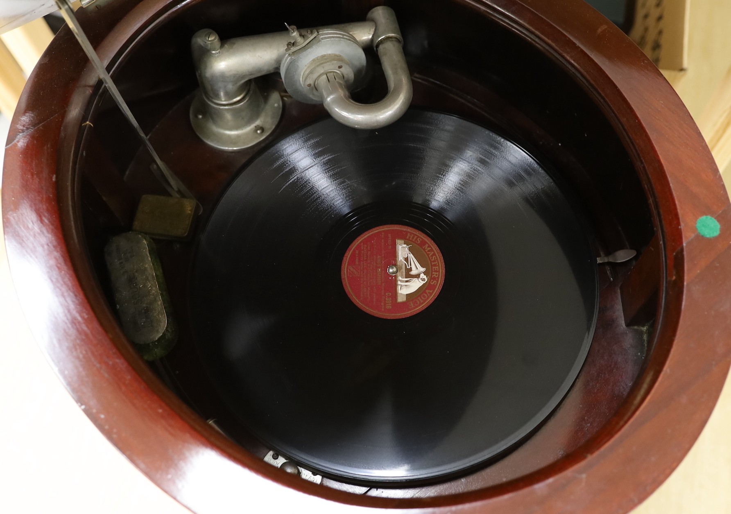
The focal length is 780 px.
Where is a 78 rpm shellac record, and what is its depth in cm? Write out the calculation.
Position in the image: (393, 297)
Edges: (191, 311), (595, 282)
Apparent size = sqrt((595 - 191)^2 + (311 - 282)^2) = 405 px
True size: about 29.4 cm
Depth = focal length * true size / apparent size = 780 * 29.4 / 405 = 56.6 cm
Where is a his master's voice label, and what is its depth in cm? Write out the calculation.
Position in the image: (392, 271)
Edges: (340, 274), (444, 268)
Apparent size = sqrt((444 - 340)^2 + (274 - 268)^2) = 104 px
True size: about 7.8 cm
Depth = focal length * true size / apparent size = 780 * 7.8 / 104 = 58.5 cm
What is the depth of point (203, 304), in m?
0.56
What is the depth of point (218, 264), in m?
0.57
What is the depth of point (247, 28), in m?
0.61
